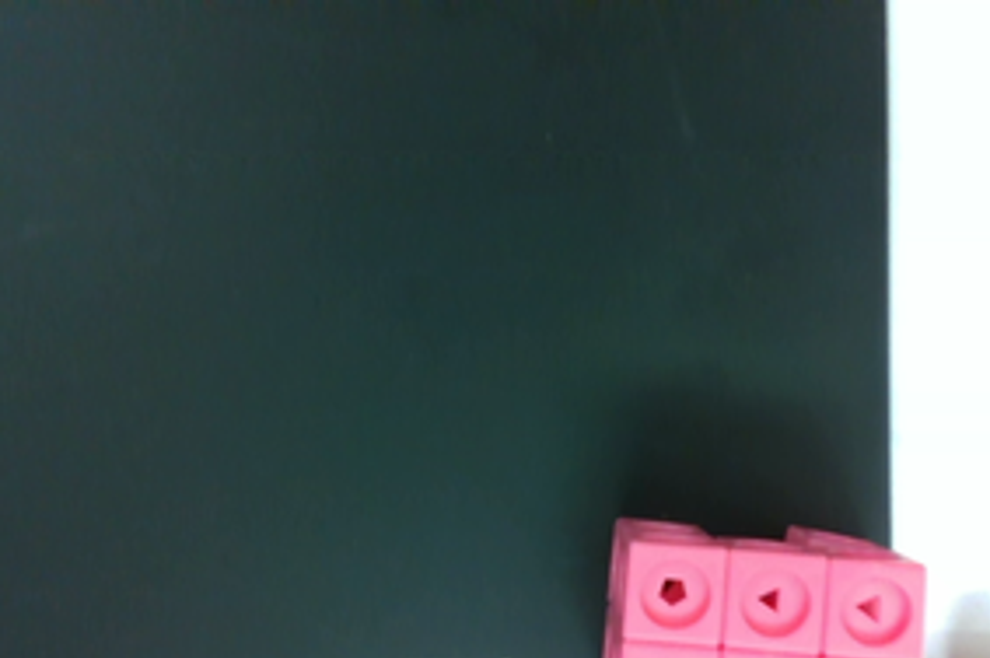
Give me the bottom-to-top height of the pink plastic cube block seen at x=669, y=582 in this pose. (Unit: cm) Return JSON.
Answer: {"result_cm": 4.0}
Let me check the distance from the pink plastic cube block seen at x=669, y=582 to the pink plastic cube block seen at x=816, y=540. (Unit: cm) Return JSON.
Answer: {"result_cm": 3.8}
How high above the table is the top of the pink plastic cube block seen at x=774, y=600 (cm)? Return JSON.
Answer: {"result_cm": 4.0}
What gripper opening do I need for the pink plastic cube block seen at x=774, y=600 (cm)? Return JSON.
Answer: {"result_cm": 1.8}
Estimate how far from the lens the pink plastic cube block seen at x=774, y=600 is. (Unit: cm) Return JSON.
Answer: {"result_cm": 20.7}
